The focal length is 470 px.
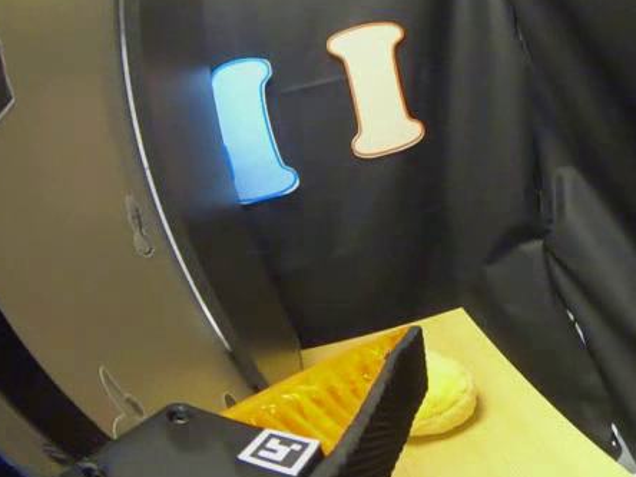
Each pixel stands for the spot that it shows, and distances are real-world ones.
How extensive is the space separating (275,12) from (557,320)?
1017 millimetres

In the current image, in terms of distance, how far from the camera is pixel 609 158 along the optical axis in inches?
28.23

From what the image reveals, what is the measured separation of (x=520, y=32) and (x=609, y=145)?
15.98 inches

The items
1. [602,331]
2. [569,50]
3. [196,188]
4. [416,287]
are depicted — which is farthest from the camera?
[416,287]

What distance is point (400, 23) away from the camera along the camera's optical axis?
907 millimetres

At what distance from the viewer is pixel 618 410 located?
3.010 feet

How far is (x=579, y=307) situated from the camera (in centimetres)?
91.5

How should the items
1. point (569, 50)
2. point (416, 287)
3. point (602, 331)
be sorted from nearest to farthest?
point (569, 50)
point (602, 331)
point (416, 287)

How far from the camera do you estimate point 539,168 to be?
3.185 feet

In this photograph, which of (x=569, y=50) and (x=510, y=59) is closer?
(x=569, y=50)

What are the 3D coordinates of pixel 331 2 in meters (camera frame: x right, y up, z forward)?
(-0.012, 0.553, 0.862)

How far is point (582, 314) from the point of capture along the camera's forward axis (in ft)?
2.989

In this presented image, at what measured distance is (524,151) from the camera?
37.73 inches

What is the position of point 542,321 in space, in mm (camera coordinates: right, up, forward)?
(518, -249, 1001)

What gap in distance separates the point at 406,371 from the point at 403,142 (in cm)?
91.4

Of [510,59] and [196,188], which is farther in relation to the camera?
[510,59]

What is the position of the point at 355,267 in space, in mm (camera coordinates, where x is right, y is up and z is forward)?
(84, -72, 1045)

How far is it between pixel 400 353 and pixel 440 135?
3.142ft

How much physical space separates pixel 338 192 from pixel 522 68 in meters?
0.536

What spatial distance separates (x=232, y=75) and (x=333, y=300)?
0.581 metres

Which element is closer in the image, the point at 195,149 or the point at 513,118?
the point at 195,149

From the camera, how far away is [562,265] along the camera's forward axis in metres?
0.942

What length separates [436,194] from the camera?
1045mm
